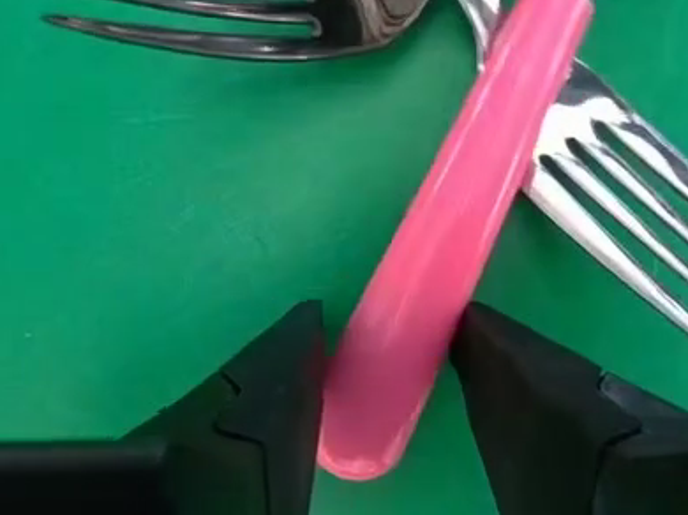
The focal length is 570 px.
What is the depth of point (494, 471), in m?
0.09
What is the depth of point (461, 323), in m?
0.10
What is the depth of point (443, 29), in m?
0.10
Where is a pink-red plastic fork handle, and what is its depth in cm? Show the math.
Location: (433, 260)
Edge pixels: (407, 210), (491, 249)
Apparent size = √((491 - 407)² + (249 - 210)²) = 93 px
Physical size ≈ 1.4 cm
Distance = focal length × physical size / apparent size = 570 × 1.4 / 93 = 8.6 cm
